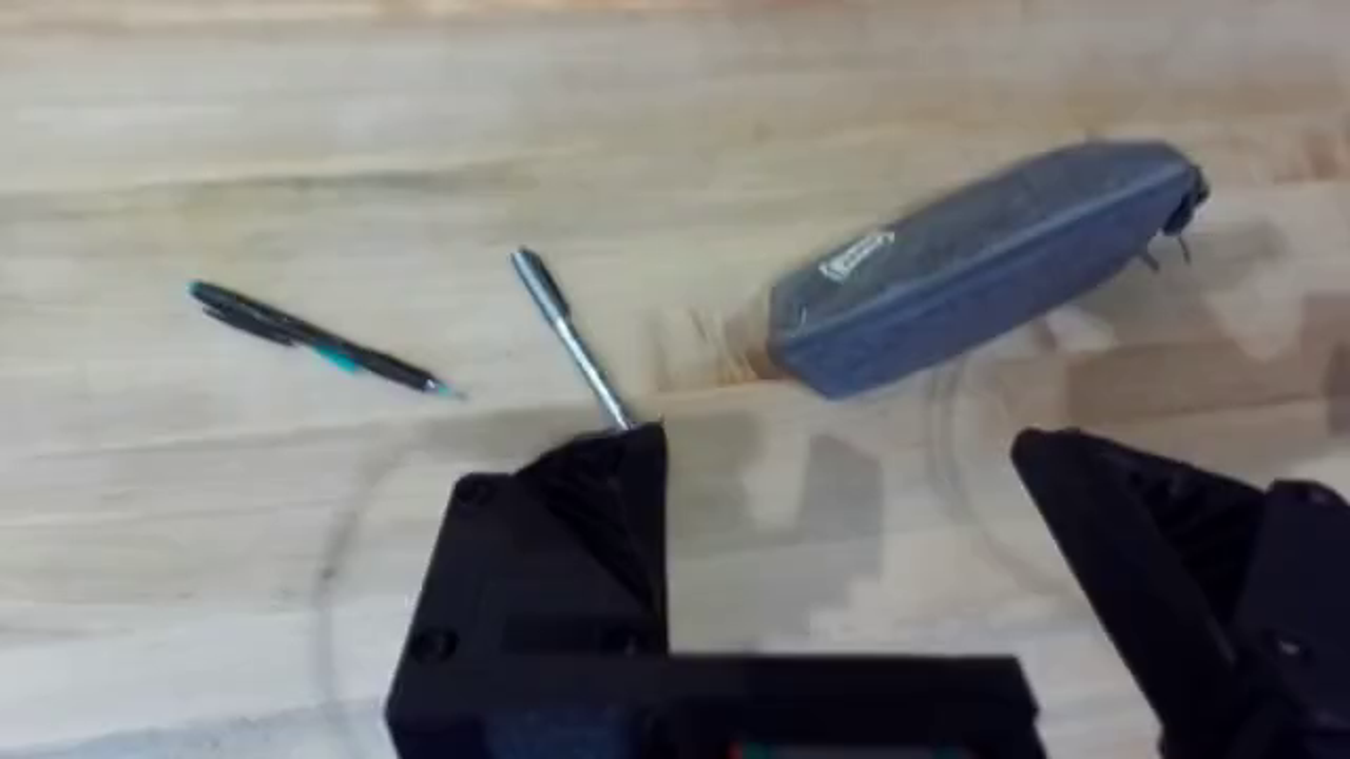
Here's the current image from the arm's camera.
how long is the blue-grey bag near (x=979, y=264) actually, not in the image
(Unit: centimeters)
21.9 cm

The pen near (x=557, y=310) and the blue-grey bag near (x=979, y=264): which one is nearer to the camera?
The blue-grey bag

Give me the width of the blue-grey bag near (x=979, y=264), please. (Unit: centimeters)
7.8 cm

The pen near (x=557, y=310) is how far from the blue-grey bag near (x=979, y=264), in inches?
8.3 in

